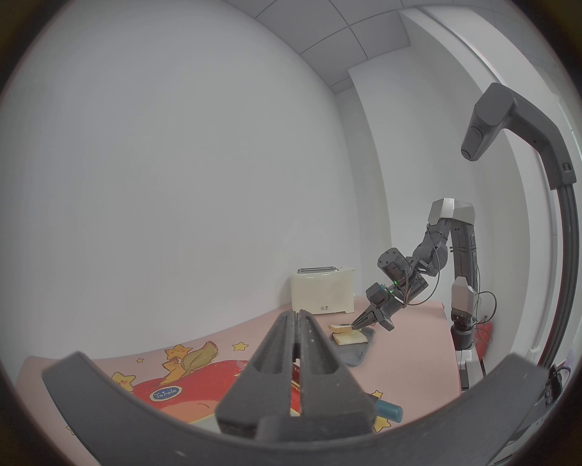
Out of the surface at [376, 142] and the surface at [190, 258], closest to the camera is the surface at [190, 258].
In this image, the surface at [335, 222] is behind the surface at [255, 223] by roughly 497 millimeters.
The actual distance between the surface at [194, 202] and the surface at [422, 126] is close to 1772 millimeters.
